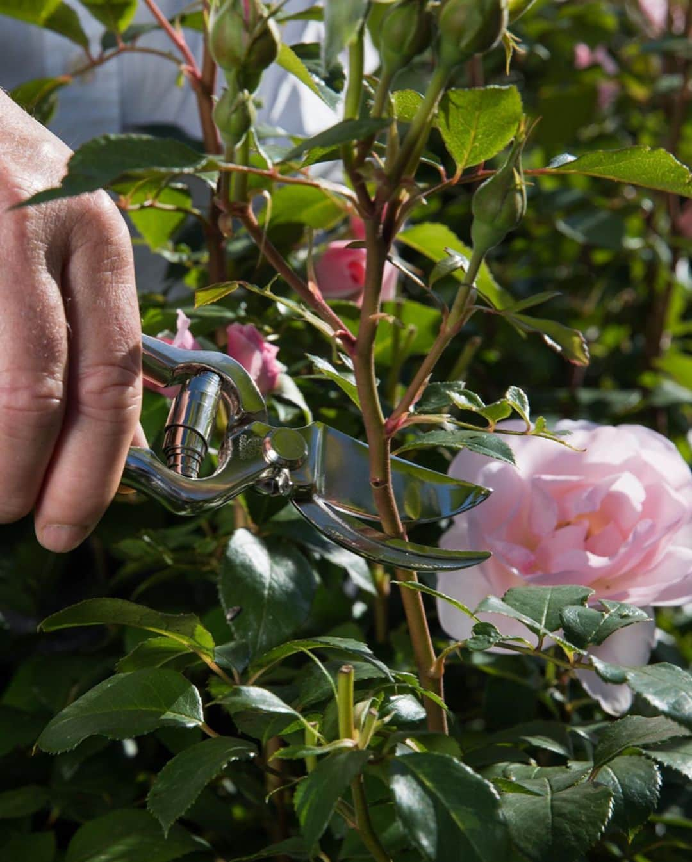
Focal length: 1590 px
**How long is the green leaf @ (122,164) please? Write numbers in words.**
Fifty-two millimetres.

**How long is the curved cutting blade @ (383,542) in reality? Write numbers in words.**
Sixty-five millimetres.

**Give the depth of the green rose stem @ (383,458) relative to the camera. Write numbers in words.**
Five hundred twenty-three millimetres.

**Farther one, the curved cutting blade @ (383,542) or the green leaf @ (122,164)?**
The curved cutting blade.

